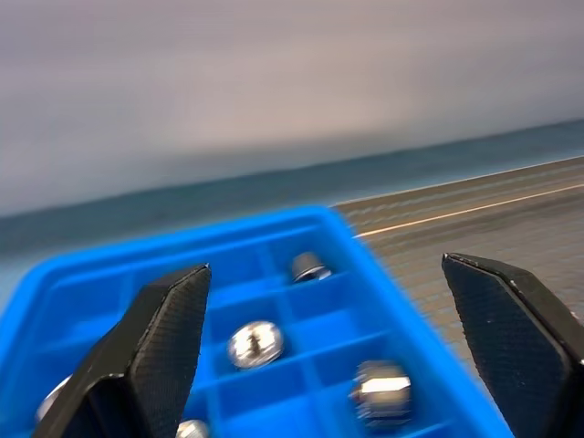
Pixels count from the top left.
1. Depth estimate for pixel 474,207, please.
Its depth is about 17.4 in.
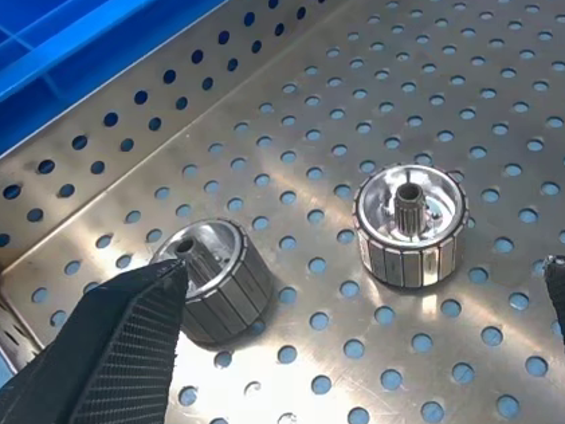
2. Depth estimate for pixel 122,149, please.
Its depth is about 9.5 in.
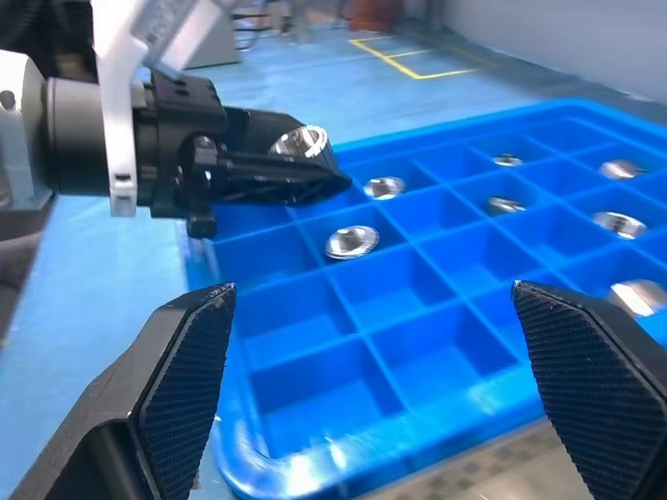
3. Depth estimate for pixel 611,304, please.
Its depth is about 3.1 in.
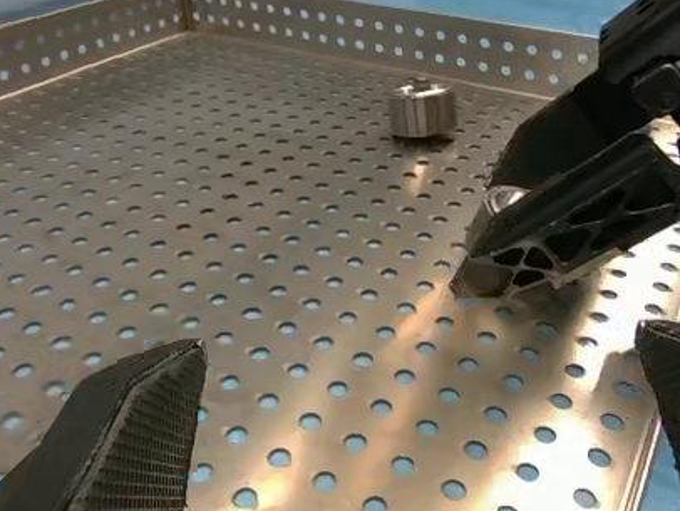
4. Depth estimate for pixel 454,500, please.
Its depth is about 6.7 in.
